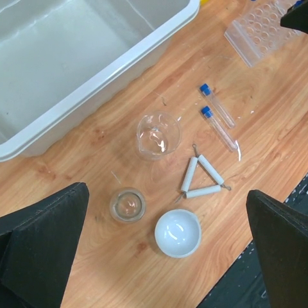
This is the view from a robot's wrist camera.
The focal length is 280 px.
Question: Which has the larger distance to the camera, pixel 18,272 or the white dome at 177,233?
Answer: The white dome at 177,233.

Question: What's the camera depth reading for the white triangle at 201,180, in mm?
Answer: Around 418mm.

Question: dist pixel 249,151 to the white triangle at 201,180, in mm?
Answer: Around 94mm.

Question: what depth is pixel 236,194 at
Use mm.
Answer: Around 422mm.

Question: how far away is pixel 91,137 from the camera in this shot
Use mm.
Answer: Around 406mm.

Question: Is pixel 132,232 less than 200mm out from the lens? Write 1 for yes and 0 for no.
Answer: 0

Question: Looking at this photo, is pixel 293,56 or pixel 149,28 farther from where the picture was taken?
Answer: Pixel 293,56.

